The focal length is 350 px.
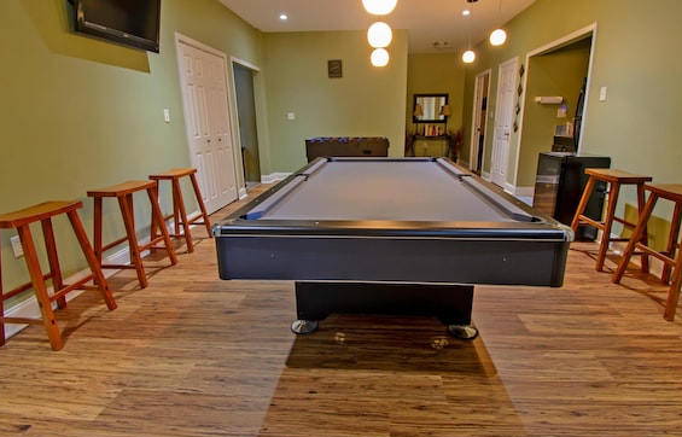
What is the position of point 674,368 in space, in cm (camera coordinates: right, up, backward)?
(159, -72, -161)

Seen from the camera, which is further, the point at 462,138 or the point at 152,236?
the point at 462,138

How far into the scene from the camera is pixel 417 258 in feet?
3.87

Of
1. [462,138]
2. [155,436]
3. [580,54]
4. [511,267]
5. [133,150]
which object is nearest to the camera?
[511,267]

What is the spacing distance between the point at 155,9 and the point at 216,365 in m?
2.92

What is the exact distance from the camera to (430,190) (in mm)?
1951

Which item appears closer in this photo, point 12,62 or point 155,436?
point 155,436

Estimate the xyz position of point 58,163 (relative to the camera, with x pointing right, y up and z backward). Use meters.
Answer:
(-1.81, 0.36, -2.33)

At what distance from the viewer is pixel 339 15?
16.0ft

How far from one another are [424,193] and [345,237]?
83 cm

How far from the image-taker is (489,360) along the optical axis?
1717mm

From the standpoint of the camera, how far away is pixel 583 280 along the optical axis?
2512 millimetres

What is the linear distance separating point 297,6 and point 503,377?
15.6 feet

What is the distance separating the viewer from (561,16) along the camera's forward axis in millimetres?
3706

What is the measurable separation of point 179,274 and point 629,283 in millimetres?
3362

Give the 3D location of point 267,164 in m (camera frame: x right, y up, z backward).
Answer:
(-1.32, 0.98, -6.39)

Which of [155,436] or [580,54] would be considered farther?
[580,54]

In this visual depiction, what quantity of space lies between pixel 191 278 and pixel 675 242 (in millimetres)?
3408

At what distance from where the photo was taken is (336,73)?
5.94 meters

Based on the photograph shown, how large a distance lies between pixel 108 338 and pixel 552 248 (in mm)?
2236

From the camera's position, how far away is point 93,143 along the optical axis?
2.62m

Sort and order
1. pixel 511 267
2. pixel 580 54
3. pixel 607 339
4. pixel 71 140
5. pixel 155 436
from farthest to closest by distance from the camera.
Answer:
1. pixel 580 54
2. pixel 71 140
3. pixel 607 339
4. pixel 155 436
5. pixel 511 267

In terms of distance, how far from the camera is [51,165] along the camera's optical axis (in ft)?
7.49
